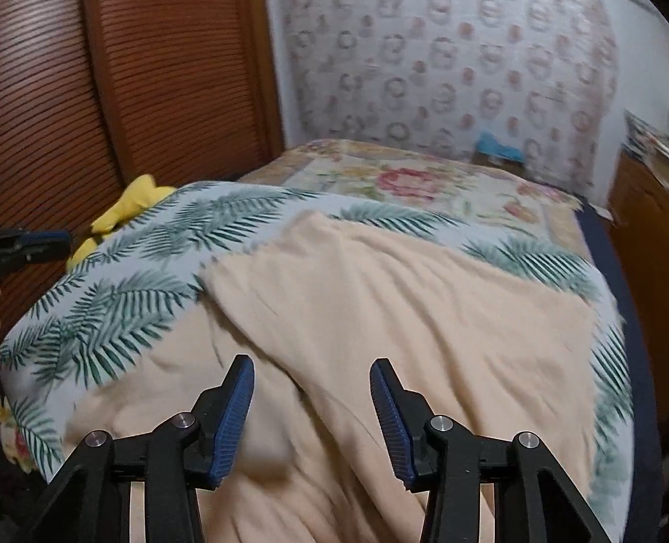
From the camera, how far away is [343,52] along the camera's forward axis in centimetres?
172.6

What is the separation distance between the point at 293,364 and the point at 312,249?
14.2cm

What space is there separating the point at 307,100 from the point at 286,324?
7.497 feet

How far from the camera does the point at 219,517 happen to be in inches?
4.83

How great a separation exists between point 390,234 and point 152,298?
267mm

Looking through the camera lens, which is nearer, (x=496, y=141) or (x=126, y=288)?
(x=126, y=288)

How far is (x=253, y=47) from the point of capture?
1.061 meters

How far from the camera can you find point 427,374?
20.4 centimetres

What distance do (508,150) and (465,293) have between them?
1848 mm

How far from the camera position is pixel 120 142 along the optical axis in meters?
0.708

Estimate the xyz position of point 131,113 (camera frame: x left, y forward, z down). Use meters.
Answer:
(0.619, 0.706, -0.507)

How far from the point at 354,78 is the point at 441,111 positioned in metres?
0.636

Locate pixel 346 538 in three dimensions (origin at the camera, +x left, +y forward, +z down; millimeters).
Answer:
(-10, 119, 144)

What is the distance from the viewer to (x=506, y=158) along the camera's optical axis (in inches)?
61.54

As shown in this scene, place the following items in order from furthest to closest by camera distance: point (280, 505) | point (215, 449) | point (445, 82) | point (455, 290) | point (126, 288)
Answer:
point (445, 82) → point (126, 288) → point (455, 290) → point (280, 505) → point (215, 449)

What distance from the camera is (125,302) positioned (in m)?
0.278

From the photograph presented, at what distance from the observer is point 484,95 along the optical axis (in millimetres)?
1541

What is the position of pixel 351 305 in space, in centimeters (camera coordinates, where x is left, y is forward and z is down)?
(-1.5, 26.1, 2.9)

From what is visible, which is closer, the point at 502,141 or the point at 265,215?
the point at 265,215

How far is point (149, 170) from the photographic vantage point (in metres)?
0.839

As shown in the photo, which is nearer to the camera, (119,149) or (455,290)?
(455,290)

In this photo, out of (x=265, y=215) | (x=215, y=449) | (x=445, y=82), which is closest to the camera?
(x=215, y=449)

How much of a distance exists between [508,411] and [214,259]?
0.319 metres
